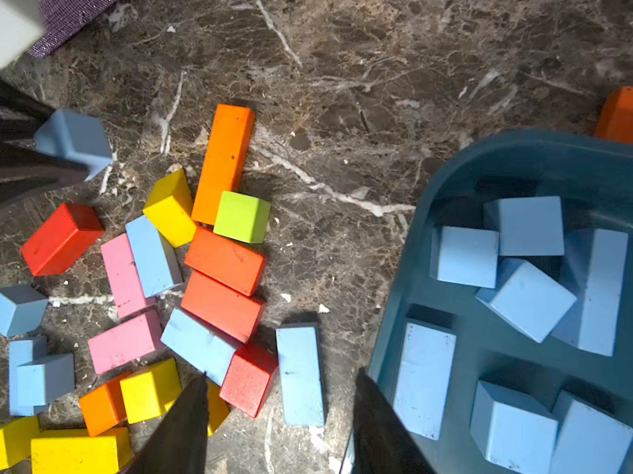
The tray seen at (572, 169): how do the jaws need to move on all three axes to get there? Reply in plain English.
Move the gripper 0.152 m right, 0.028 m up and 0.098 m forward.
